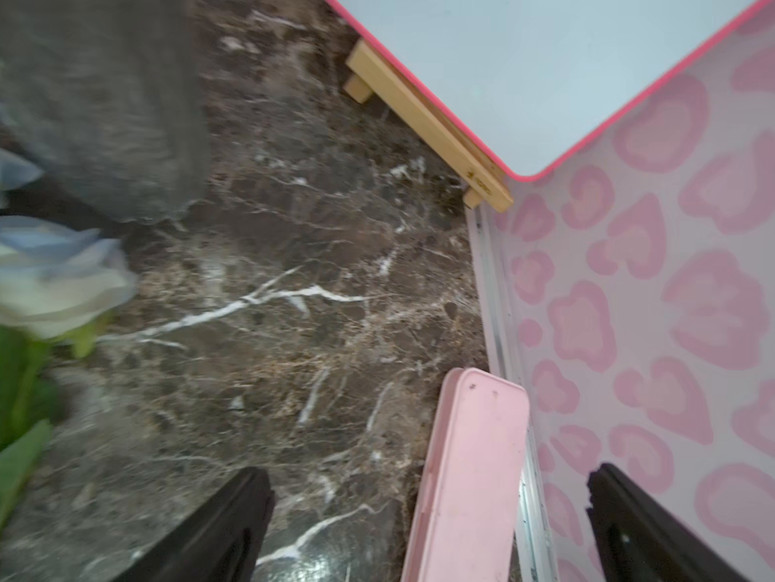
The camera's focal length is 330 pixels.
The horizontal offset in the image from the tool tip to the bluish-white rose seen at 41,276 is 17.6 cm to the left.
The distance from the camera to the bluish-white rose seen at 41,276 is 15.1 cm.
The TCP, moving up or down in the tool frame to center on the bluish-white rose seen at 41,276, needs to go 2.8 cm up.
